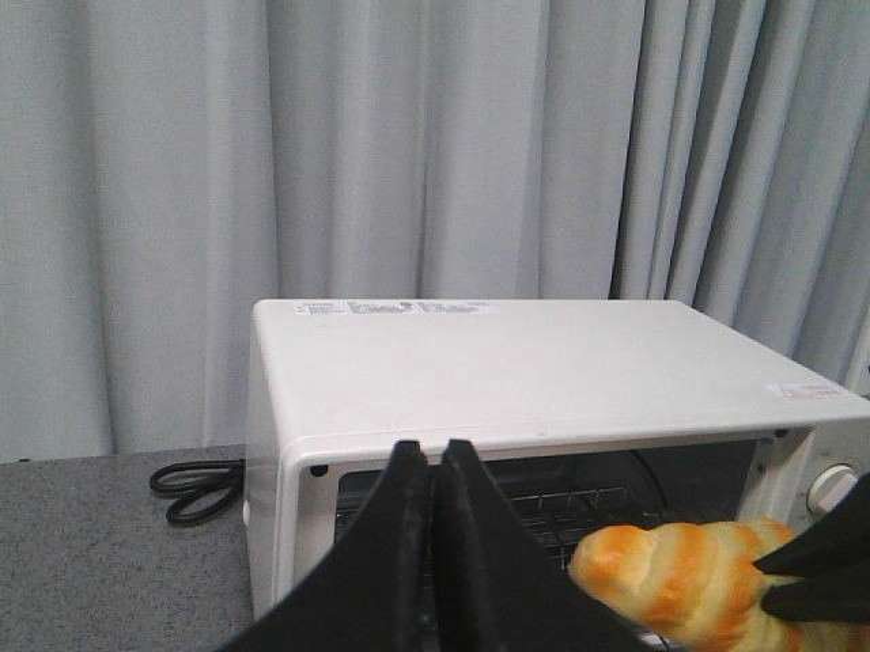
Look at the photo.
<question>Forward gap along the gripper's pointing direction between gripper tips and the bread near (684, 580)? (in mm)</question>
<answer>115</answer>
<question>How much should the hand move up or down, in its own frame, to line up with the bread near (684, 580)? (in mm) Positive means up.</question>
<answer>-128</answer>
<question>Which way, and how far, should the hand shift sideways to be centered on the bread near (684, 580)? (in mm) Count right as positive.</question>
<answer>+101</answer>
